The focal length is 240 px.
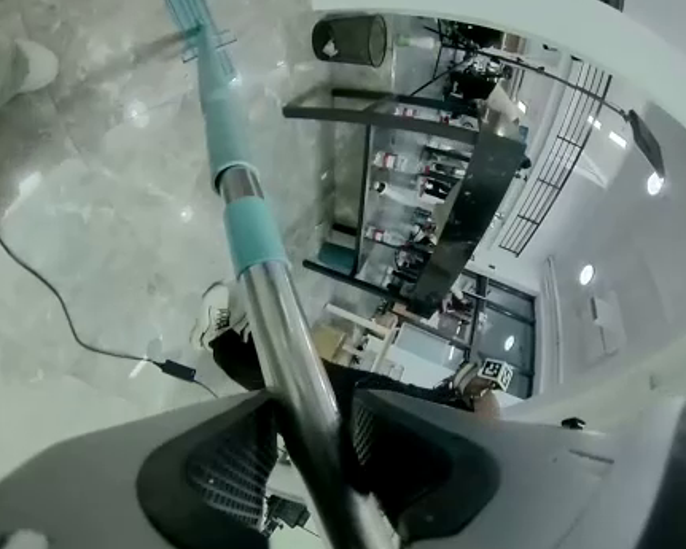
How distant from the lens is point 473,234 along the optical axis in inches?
33.84

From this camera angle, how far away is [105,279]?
1.427 ft

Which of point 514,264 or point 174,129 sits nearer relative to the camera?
point 174,129

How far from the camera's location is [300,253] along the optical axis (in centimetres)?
145.6

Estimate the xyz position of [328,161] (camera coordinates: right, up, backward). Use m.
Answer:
(-0.076, 0.673, -1.349)

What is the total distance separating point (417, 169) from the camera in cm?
94.5

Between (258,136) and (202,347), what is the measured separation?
0.857 meters

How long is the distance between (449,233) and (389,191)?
0.358 meters

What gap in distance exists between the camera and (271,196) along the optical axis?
3.217 feet

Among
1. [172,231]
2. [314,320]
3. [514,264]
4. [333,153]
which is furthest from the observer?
[514,264]

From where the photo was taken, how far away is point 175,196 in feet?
1.844

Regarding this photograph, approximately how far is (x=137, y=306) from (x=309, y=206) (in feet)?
3.320

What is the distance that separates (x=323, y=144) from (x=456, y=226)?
2.703 feet

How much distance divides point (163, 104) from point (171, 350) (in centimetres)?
79.5

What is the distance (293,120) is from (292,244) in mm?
643

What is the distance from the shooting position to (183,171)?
1.819 ft

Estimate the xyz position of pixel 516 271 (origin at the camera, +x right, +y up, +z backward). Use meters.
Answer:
(5.767, 0.117, -7.195)

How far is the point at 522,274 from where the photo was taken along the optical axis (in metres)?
7.129

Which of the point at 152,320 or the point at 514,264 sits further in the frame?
the point at 514,264

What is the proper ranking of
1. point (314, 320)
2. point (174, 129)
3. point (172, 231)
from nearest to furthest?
point (174, 129) → point (172, 231) → point (314, 320)

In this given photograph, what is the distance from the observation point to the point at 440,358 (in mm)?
5560

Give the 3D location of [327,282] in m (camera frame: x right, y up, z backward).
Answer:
(-0.145, -0.073, -2.190)
